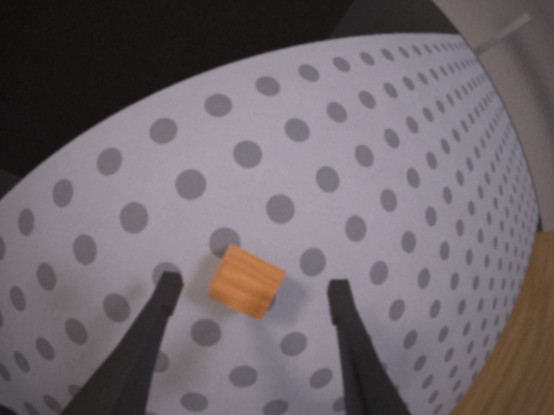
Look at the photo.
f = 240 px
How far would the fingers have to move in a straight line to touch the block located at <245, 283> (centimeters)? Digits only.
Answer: 3.0
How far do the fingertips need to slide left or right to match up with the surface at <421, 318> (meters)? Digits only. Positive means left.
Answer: -0.169
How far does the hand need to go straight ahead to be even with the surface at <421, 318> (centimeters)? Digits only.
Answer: 4.6
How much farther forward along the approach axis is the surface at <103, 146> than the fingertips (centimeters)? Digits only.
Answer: 7.7
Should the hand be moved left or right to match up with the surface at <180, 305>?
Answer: left
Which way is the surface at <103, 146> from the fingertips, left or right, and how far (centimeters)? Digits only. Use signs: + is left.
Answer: 12.6
